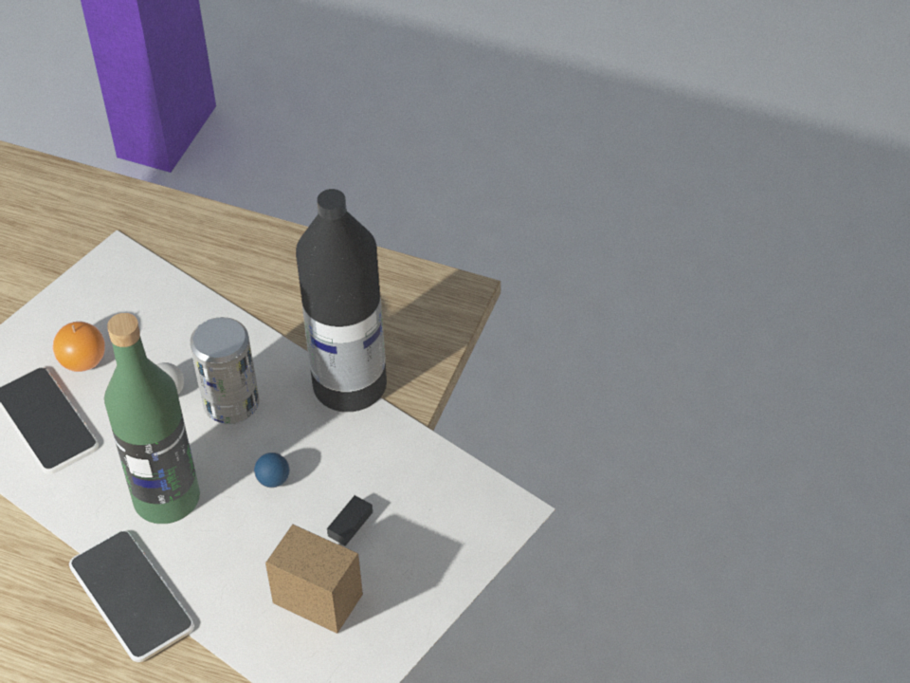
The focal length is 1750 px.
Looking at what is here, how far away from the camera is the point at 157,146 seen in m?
3.304

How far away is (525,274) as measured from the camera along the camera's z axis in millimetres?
3177

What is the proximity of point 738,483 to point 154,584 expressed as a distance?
1.271 meters

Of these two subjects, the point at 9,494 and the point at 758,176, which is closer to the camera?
the point at 9,494

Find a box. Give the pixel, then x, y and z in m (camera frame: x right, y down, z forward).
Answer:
(315,578), at (-0.144, 0.243, 1.800)

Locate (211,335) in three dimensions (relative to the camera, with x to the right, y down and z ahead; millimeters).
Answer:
(-272, -7, 1957)

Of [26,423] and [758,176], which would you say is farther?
[758,176]

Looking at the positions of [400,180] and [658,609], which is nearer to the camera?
[658,609]

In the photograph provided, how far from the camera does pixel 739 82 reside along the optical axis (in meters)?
3.491

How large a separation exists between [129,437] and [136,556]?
16.0 centimetres

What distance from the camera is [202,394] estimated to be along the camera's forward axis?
6.576 ft

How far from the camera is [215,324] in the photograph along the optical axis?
6.452ft

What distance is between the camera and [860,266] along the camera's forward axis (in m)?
3.177

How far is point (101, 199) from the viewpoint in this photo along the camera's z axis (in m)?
2.266

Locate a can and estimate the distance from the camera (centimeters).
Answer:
(225, 370), 194.9 centimeters

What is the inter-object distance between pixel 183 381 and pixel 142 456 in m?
0.212

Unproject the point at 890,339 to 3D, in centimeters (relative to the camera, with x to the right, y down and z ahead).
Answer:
(76.3, -0.4, 306.9)

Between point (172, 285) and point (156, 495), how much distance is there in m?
0.358

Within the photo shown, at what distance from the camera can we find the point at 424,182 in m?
3.328
